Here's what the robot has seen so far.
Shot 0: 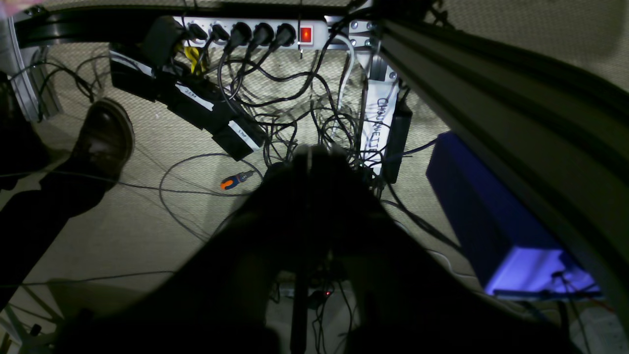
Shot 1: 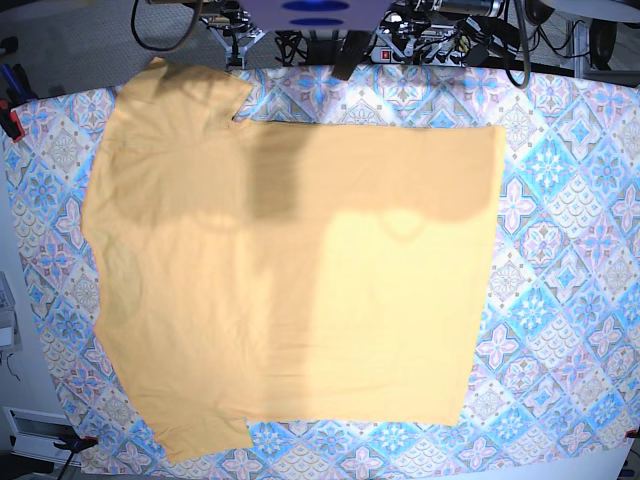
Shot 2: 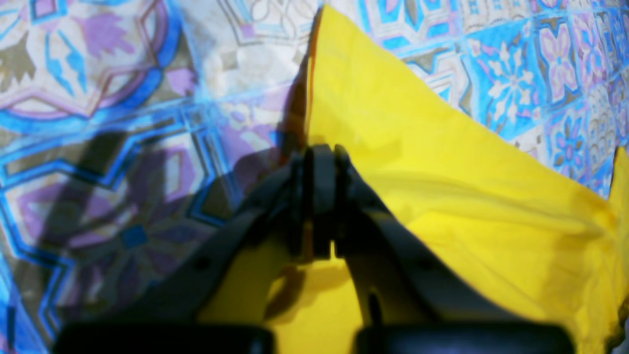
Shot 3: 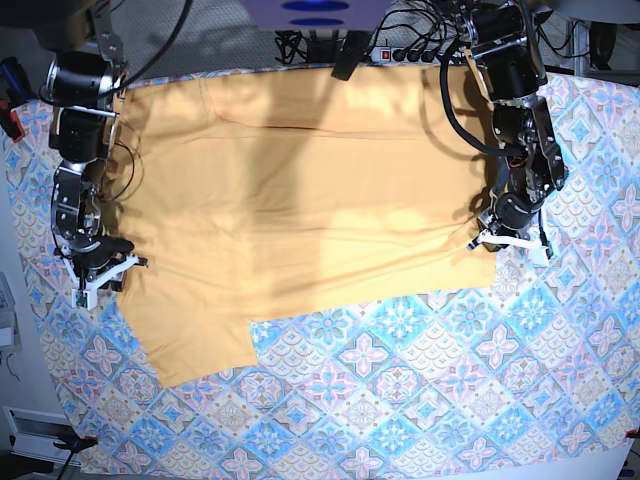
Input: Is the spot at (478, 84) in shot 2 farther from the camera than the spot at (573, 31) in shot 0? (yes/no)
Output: no
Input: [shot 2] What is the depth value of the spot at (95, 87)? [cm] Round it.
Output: 10 cm
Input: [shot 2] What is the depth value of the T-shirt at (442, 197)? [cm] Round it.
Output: 17 cm
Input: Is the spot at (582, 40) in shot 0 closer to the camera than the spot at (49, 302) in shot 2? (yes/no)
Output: no
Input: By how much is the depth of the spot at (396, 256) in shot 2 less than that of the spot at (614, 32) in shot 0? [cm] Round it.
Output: 27 cm
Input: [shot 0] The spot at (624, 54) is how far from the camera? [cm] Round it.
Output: 35 cm
